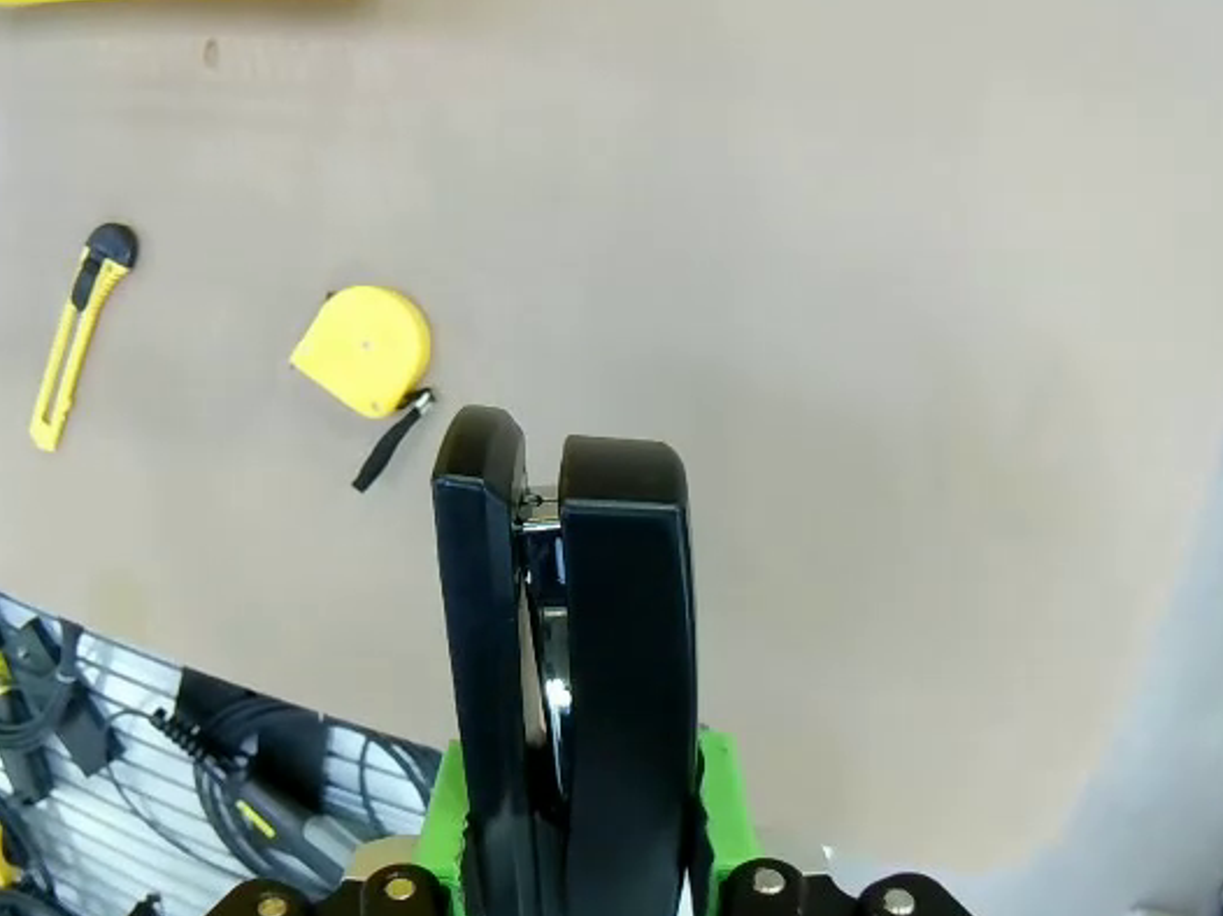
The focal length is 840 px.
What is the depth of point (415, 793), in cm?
65.1
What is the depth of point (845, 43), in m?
0.344
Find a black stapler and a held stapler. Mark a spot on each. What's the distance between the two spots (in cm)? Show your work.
Black stapler: pixel (568, 647), depth ≈ 11.2 cm
Held stapler: pixel (626, 696), depth ≈ 11.3 cm
Gap in the image plane ≈ 1.1 cm
Depth gap = 11.3 - 11.2 = 0.1 cm
Straight-line distance = √(gap in the image plane² + depth gap²) = √(1.1² + 0.1²) = 1.1 cm
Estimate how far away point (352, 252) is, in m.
0.398
